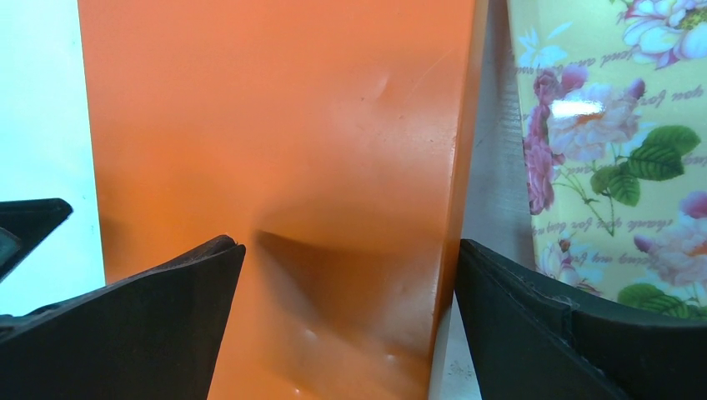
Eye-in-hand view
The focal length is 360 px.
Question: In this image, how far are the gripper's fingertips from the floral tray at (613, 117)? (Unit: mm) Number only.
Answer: 121

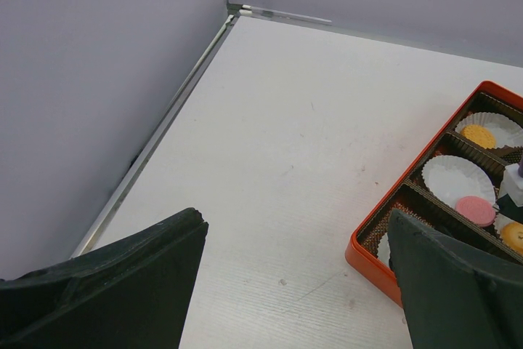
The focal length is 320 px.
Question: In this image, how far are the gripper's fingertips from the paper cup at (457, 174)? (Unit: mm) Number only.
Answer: 334

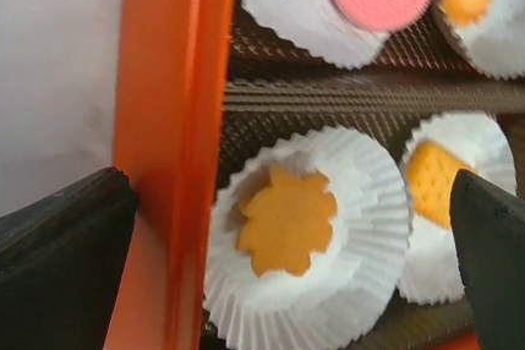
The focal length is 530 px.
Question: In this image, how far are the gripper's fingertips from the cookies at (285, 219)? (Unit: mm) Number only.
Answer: 34

